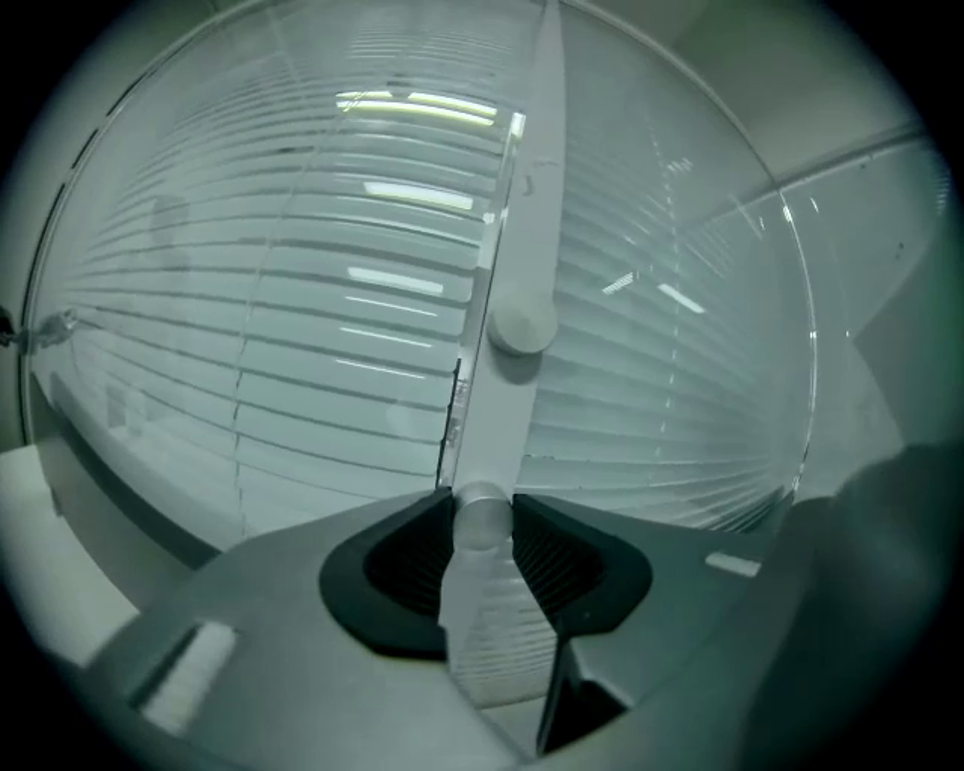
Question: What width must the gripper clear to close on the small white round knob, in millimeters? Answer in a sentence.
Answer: Side to side, the width of the small white round knob is about 33 millimeters.

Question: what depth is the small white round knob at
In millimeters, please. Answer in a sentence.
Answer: The depth of the small white round knob is 105 millimeters.

